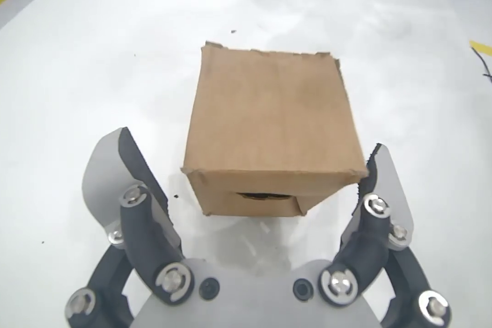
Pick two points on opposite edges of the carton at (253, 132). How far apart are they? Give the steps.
Real span ≈ 7.6 cm
Edges: (189, 126), (359, 142)
Span in pixels = sqrt((359 - 189)^2 + (142 - 126)^2) = 171 px
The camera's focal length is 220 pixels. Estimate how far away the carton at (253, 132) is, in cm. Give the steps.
Distance from the camera = focal length * real span / span in pixels = 220 * 7.6 / 171 = 9.8 cm
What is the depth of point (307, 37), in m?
0.265
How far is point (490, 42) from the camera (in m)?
1.351
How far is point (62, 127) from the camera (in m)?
0.177
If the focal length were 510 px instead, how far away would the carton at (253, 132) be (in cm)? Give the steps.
Distance from the camera = focal length * real span / span in pixels = 510 * 7.6 / 171 = 22.7 cm
